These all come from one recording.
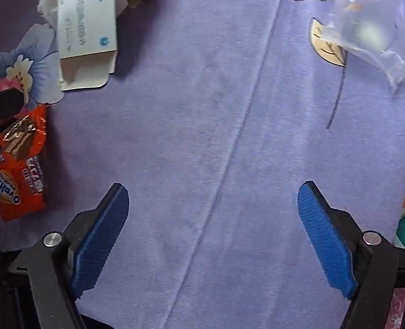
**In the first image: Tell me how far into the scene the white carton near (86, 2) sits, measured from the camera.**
18.1 centimetres

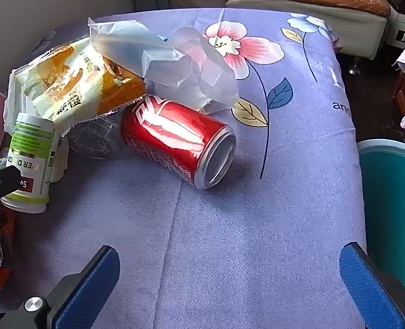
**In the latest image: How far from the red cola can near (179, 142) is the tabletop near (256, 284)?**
12.1 centimetres

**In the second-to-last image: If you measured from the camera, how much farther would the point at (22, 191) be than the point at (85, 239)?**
9.8 centimetres

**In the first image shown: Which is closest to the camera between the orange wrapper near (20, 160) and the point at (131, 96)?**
the orange wrapper near (20, 160)

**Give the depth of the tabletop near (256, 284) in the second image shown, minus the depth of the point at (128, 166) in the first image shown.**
-3.0 centimetres

